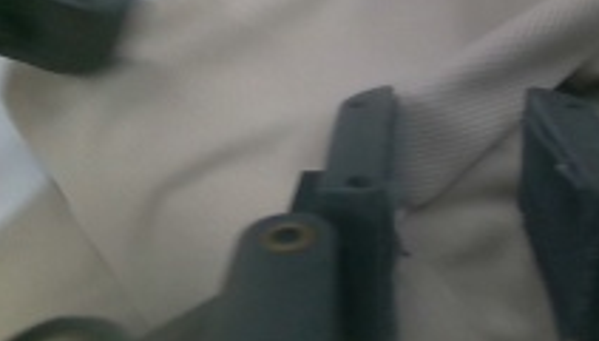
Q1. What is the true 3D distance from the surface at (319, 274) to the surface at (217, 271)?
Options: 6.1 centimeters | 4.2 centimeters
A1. 6.1 centimeters

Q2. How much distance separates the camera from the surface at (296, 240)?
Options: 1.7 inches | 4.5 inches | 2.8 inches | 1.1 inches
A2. 2.8 inches

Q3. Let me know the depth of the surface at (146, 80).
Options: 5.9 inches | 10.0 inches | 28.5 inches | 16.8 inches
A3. 5.9 inches

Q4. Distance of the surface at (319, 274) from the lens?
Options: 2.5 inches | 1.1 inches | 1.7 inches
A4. 2.5 inches

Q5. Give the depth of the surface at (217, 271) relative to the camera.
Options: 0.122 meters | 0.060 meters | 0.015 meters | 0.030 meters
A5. 0.122 meters

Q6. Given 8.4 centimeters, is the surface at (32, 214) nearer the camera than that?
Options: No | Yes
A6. No

